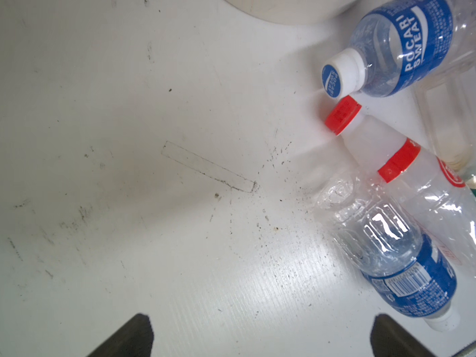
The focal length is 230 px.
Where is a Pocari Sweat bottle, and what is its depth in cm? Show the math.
Pixel: (381, 239)
Endpoints: (365, 277), (420, 230)
Apparent size = √((420 − 365)² + (277 − 230)²) = 72 px
Real size ≈ 5.6 cm
Depth = focal length × real size / apparent size = 230 × 5.6 / 72 = 17.9 cm
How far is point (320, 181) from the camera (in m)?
0.22
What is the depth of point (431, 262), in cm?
17.4
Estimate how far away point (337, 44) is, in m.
0.21
